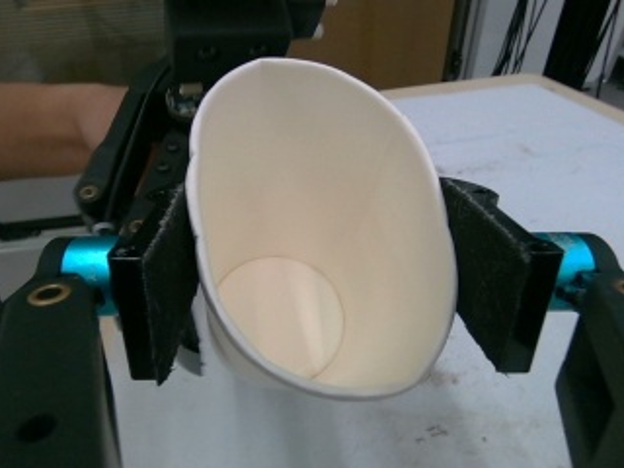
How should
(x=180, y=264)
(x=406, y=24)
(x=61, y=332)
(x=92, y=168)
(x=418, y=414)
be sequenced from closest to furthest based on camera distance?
1. (x=61, y=332)
2. (x=180, y=264)
3. (x=92, y=168)
4. (x=418, y=414)
5. (x=406, y=24)

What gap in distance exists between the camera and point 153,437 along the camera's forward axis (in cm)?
20.1

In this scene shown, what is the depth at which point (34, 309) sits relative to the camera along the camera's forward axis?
2.50 inches

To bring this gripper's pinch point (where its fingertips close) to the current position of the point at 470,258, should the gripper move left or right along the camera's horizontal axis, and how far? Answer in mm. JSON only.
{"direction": "right", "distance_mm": 33}

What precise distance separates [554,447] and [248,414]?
14.2 centimetres

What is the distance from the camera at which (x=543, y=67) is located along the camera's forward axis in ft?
4.41

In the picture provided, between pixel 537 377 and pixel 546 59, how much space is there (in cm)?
137.9

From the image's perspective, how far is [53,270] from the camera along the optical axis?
0.08 meters

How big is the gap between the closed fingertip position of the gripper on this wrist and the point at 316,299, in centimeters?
4.2

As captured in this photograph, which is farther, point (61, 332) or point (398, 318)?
point (398, 318)

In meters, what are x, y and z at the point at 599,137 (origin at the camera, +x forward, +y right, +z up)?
(0.450, 0.291, 0.098)

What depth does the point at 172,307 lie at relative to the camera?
3.23 inches

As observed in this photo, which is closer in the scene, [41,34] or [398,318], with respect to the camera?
[398,318]

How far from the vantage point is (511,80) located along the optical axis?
602 mm

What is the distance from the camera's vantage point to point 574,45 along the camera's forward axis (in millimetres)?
1218

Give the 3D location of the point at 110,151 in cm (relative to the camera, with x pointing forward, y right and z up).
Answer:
(13.8, -6.8, 2.8)

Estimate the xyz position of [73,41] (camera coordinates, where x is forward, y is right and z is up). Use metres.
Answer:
(1.516, -0.895, 0.720)

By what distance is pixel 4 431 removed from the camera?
44 millimetres

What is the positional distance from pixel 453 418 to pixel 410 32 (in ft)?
6.19

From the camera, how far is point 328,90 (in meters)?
0.12

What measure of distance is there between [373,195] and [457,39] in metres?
2.06

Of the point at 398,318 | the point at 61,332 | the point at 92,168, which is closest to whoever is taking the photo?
the point at 61,332

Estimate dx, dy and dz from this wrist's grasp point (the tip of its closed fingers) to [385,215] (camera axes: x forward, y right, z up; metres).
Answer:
(0.010, 0.020, 0.012)

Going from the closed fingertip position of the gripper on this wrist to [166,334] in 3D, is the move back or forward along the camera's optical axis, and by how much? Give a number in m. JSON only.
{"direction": "back", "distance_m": 0.033}

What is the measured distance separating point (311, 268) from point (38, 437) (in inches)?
4.58

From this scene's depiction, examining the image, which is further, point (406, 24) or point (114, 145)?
point (406, 24)
